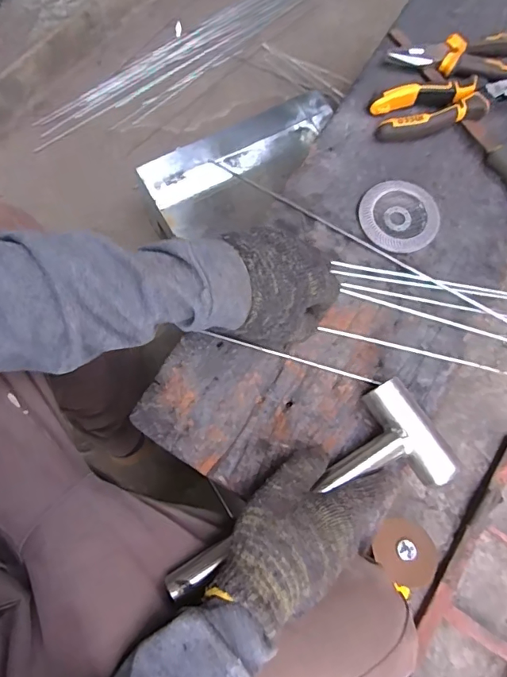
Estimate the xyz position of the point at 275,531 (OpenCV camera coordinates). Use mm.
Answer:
(15, 136, 317)

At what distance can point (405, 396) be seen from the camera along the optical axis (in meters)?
0.408

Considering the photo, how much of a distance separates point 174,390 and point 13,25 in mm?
1016

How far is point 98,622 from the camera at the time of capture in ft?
1.066

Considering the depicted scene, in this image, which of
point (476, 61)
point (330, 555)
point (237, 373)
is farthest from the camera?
point (476, 61)

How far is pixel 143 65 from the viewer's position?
109.0cm

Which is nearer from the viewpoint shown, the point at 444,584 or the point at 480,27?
the point at 480,27

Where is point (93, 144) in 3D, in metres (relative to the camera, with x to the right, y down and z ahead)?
(-0.357, -0.426, 1.025)

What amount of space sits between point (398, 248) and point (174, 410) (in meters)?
0.282

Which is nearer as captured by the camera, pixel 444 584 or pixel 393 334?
pixel 393 334

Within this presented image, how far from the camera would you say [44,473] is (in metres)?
0.360

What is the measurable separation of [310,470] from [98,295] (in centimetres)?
20.9

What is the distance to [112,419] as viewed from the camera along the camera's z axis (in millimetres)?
664

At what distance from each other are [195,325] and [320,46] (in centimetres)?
105.6

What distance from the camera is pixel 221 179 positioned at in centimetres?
91.1

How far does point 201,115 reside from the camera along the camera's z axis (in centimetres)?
104.0

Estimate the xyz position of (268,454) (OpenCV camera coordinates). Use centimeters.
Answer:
(1.3, 10.7, 42.1)

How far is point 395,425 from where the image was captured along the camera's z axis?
1.329ft

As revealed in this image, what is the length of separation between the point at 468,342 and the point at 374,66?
34.7cm

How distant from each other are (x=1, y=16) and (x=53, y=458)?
1.104m

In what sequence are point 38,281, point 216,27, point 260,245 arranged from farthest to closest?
point 216,27 > point 260,245 > point 38,281

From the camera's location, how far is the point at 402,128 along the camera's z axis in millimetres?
518

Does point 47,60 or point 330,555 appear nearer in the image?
point 330,555
